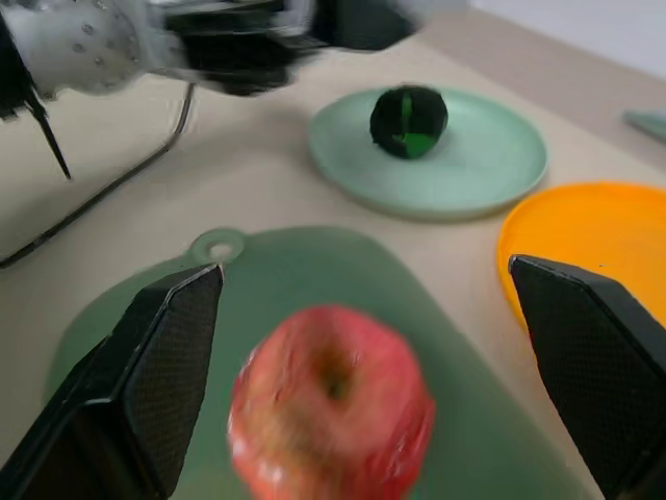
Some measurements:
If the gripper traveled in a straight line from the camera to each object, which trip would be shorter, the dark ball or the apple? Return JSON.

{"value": "the apple"}

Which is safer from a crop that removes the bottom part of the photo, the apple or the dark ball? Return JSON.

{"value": "the dark ball"}

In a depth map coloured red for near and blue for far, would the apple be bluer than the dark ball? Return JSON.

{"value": "no"}

